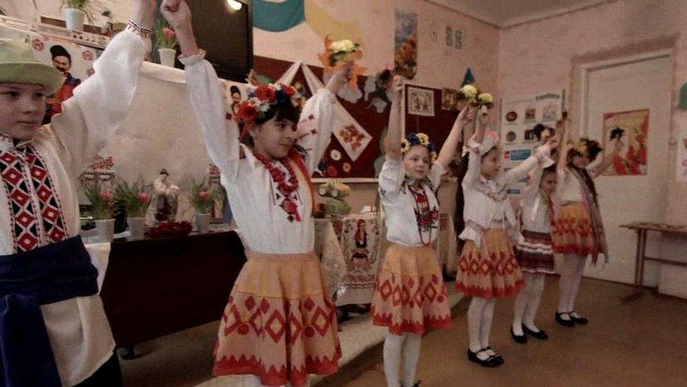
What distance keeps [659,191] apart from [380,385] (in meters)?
3.56

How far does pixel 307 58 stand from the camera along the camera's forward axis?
3617 mm

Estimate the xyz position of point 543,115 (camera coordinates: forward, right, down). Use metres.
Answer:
(4.98, 2.20, -0.85)

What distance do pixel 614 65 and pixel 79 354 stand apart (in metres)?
5.08

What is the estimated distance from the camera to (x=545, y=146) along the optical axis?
2.77 meters

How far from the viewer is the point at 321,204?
3.11 metres

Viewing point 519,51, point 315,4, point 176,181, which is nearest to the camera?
point 176,181

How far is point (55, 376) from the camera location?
96 cm

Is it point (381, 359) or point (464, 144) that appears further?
point (464, 144)

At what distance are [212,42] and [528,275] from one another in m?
2.47

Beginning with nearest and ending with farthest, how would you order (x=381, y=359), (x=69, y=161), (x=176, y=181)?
1. (x=69, y=161)
2. (x=176, y=181)
3. (x=381, y=359)

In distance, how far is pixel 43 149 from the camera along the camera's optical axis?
103cm

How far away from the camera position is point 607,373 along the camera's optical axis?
8.11ft

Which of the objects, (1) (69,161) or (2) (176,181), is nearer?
(1) (69,161)

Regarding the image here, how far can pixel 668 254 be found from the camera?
4.15 m

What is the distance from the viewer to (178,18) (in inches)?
45.3

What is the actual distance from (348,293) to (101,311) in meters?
2.16

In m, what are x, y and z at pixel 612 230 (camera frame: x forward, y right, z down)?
(4.64, 2.76, 0.37)

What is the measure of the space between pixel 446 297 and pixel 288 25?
242 cm

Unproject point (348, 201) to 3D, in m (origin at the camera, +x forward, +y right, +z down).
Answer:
(3.89, 0.05, 0.07)

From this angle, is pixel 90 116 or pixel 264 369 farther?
pixel 264 369

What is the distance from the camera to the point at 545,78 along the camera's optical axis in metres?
4.99

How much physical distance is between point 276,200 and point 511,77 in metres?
4.67
